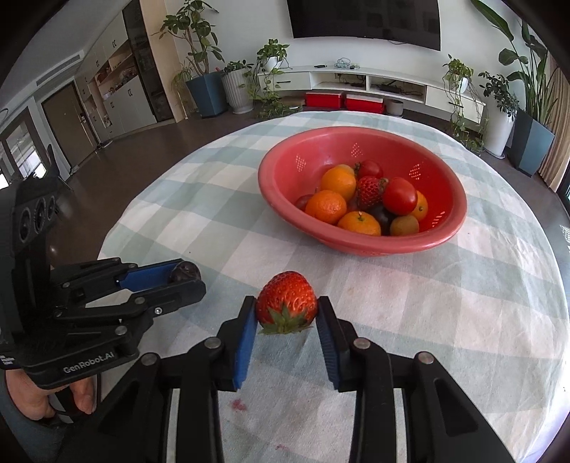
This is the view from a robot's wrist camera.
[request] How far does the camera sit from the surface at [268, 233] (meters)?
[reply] 0.218 m
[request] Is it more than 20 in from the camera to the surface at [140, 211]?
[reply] no
